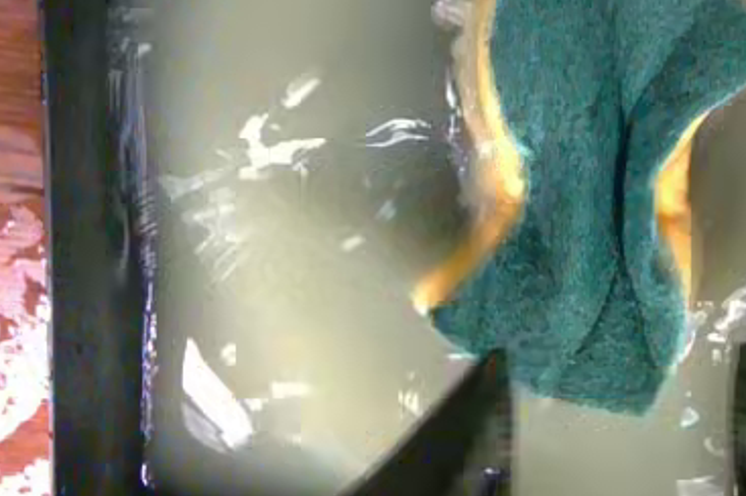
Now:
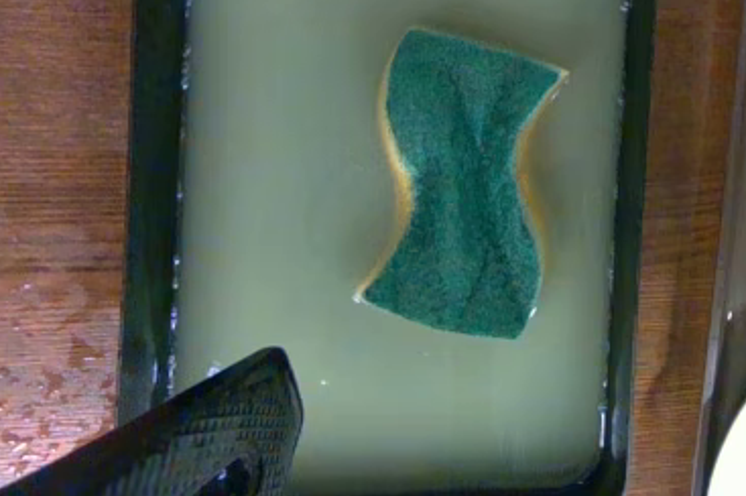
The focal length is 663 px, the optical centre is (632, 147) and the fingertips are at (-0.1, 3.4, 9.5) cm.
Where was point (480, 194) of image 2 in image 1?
[621, 207]
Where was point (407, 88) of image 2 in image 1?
[529, 23]
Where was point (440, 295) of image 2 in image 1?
[540, 347]
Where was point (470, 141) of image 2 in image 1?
[617, 117]
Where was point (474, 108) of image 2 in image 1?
[633, 67]
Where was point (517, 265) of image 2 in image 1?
[653, 312]
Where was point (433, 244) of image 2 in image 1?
[542, 271]
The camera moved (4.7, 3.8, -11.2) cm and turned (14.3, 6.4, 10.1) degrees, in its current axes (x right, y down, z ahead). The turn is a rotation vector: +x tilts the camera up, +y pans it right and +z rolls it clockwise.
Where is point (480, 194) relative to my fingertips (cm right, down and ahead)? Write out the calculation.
In image 1: (621, 207)
Lens distortion: small
Without the rotation = (621, 207) rotated by (-14.3, -6.4, -10.1) degrees = (570, 390)
Shift in y = 390 - 194 = 196 px
Pixels from centre = 390 - 147 = 243 px
Depth = (focal length * move down - pixels from centre * move ahead) / shift = (663 * 3.8 - 243 * (-11.2)) / 196 = (2519.4 - (-2721.6)) / 196 = 5241 / 196 = 26.7 cm
Right of the camera = (x - centre x) * depth / focal length = (480 - 632) * 26.7 / 663 = -6.1 cm
Down from the camera = (y - centre y) * depth / focal length = (194 - 147) * 26.7 / 663 = 1.9 cm
Offset = (right, down, depth) - fingertips = (-6.1, 1.9, 26.7) - (-0.1, 3.4, 9.5) = (-6.0, -1.5, 17.2) cm
Between the fingers? no
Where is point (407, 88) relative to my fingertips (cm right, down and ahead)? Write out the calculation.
In image 1: (529, 23)
Lens distortion: small
Without the rotation = (529, 23) rotated by (-14.3, -6.4, -10.1) degrees = (447, 215)
Shift in y = 215 - 88 = 127 px
Pixels from centre = 215 - 147 = 68 px
Depth = (focal length * move down - pixels from centre * move ahead) / shift = (663 * 3.8 - 68 * (-11.2)) / 127 = (2519.4 - (-761.6)) / 127 = 3281 / 127 = 25.8 cm
Right of the camera = (x - centre x) * depth / focal length = (407 - 632) * 25.8 / 663 = -8.8 cm
Down from the camera = (y - centre y) * depth / focal length = (88 - 147) * 25.8 / 663 = -2.3 cm
Offset = (right, down, depth) - fingertips = (-8.8, -2.3, 25.8) - (-0.1, 3.4, 9.5) = (-8.7, -5.7, 16.3) cm
Between the fingers? no
